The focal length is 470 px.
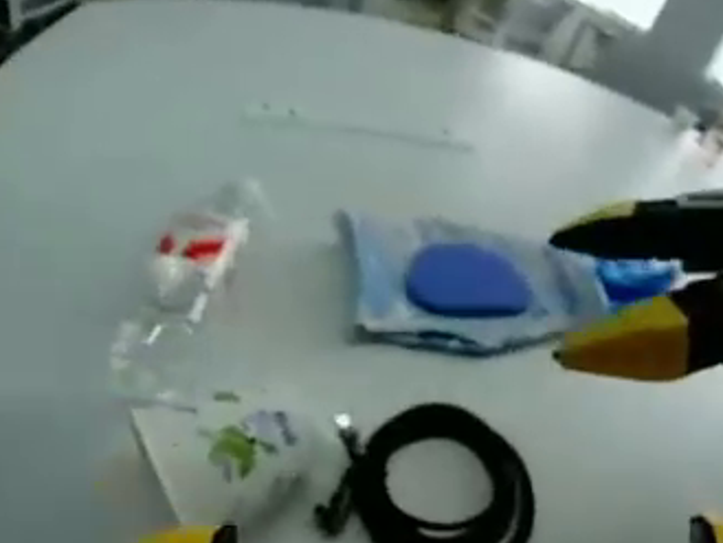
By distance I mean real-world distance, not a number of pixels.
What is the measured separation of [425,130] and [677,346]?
489mm

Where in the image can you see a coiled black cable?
[447, 489]

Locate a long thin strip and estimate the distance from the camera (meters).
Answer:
(359, 128), 0.537 meters

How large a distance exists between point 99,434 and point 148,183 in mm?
236

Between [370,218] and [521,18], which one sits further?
[521,18]

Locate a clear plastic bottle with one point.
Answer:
(176, 302)

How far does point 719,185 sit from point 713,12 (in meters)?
2.12

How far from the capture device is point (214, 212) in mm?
295

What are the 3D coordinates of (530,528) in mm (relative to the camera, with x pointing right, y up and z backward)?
(92, -146, -223)

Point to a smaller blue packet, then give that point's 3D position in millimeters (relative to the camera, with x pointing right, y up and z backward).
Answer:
[636, 275], at (269, 1, -405)

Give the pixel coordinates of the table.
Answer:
(36, 203)

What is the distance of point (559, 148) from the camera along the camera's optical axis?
25.95 inches

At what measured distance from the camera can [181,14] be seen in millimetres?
770

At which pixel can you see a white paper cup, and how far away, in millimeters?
[236, 447], 185 millimeters

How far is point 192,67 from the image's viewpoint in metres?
0.58

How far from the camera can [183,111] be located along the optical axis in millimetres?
491

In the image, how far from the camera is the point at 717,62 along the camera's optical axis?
1955 millimetres

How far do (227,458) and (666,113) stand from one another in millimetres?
3084

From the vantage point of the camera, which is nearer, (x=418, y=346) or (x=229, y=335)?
(x=229, y=335)

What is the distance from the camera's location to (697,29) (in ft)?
6.70

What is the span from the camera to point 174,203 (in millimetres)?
376

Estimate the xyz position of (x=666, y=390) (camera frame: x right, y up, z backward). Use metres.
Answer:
(0.271, -0.102, -0.342)

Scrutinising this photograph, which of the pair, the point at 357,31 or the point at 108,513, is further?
the point at 357,31
